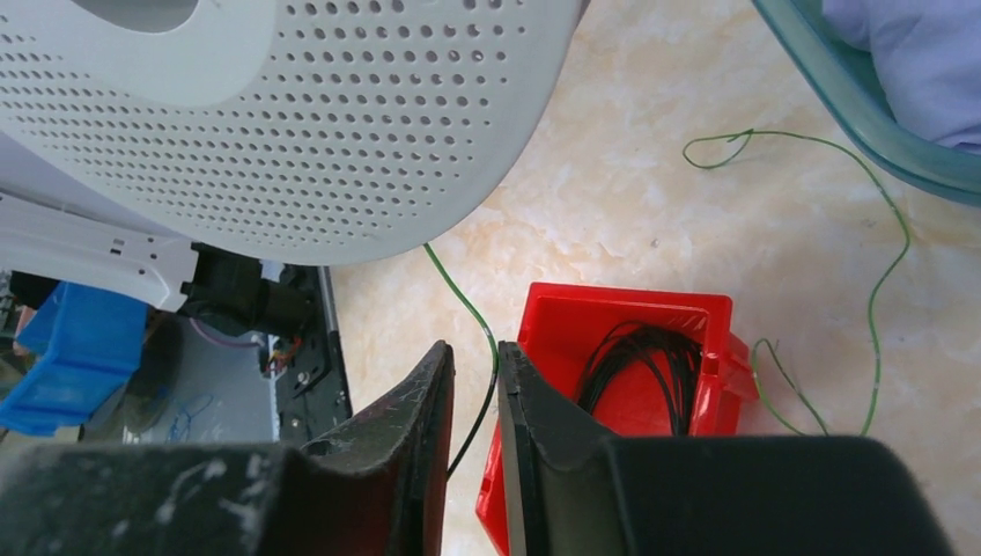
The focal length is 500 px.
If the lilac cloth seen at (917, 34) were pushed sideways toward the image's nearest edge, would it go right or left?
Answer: right
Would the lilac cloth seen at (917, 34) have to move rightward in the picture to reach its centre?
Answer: no
